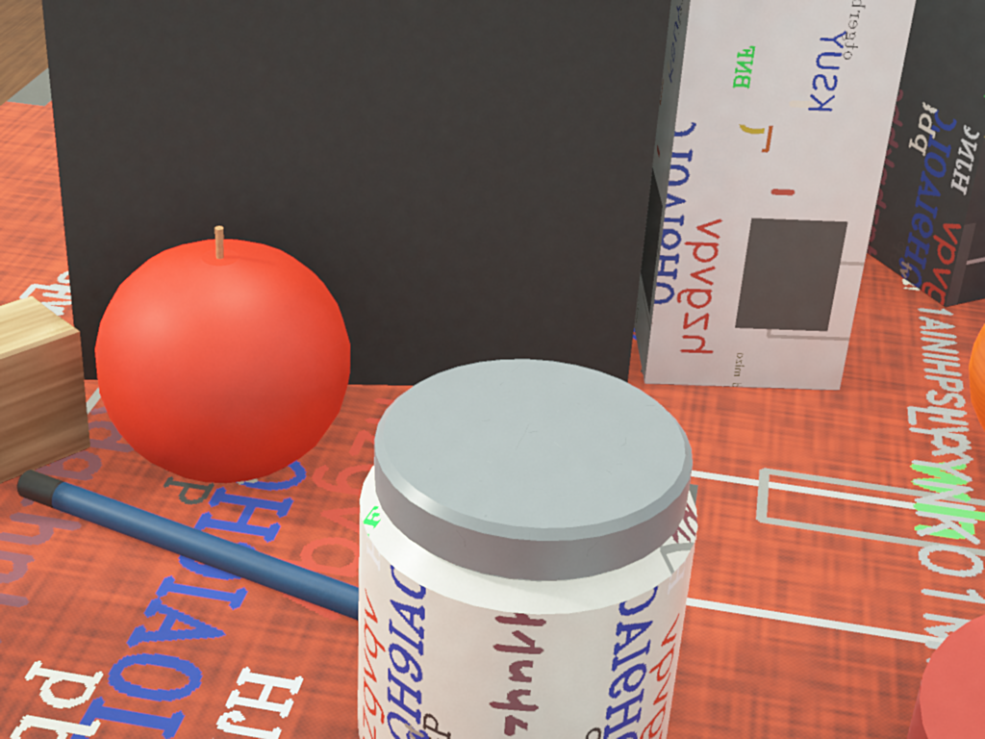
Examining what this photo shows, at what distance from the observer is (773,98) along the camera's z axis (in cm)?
53.1

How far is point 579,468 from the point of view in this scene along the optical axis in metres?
0.368

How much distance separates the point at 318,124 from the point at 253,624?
16.8 cm

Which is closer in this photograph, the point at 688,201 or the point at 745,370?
the point at 688,201

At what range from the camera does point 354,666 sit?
44.9 centimetres

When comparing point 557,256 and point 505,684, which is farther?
point 557,256

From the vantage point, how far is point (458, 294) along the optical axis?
0.560 meters

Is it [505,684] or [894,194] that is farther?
[894,194]

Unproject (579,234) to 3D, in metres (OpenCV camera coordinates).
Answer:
(0.030, -0.047, 0.550)

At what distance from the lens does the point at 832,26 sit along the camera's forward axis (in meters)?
0.518

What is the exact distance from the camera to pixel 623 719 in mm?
381

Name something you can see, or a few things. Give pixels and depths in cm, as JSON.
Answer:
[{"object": "jar", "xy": [523, 558], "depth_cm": 35.0}]

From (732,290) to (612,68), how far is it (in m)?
0.098

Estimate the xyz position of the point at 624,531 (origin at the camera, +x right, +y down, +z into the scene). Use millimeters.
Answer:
(30, 36, 353)

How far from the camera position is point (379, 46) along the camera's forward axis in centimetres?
51.2

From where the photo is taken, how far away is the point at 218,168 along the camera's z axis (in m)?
0.531

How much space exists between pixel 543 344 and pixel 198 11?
0.169 metres

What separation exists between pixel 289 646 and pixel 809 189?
24.0 centimetres
